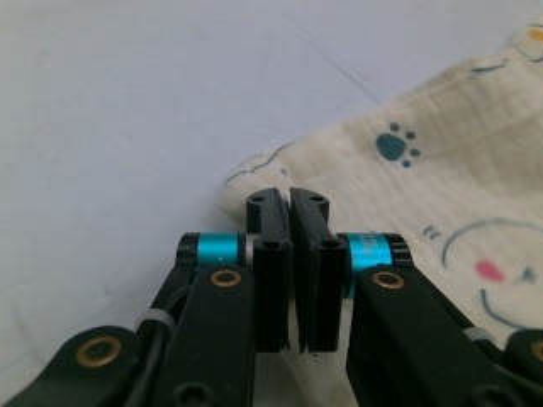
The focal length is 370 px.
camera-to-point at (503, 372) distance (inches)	2.2
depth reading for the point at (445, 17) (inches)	7.7
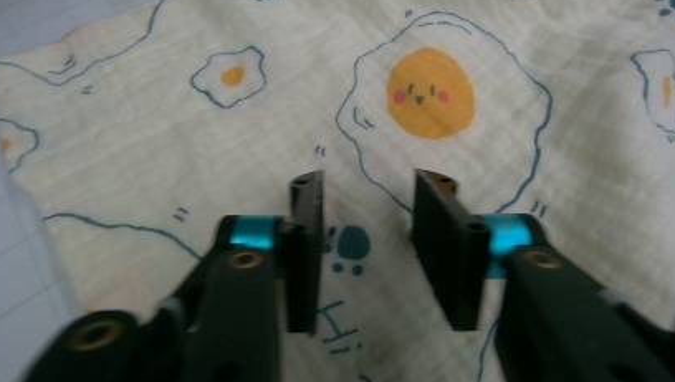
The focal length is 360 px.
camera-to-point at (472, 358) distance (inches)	3.8
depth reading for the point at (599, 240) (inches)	4.3
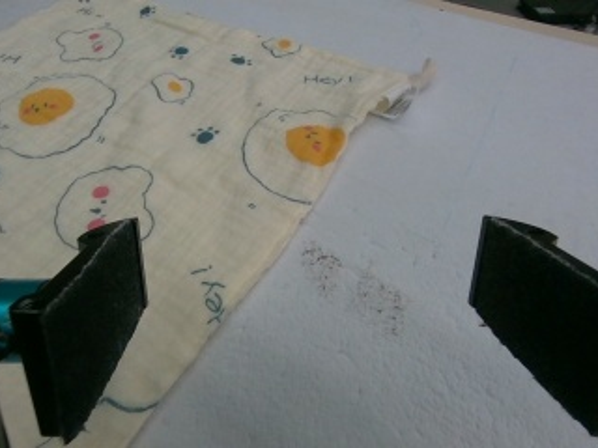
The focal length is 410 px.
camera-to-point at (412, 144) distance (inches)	9.3
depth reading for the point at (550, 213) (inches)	8.2
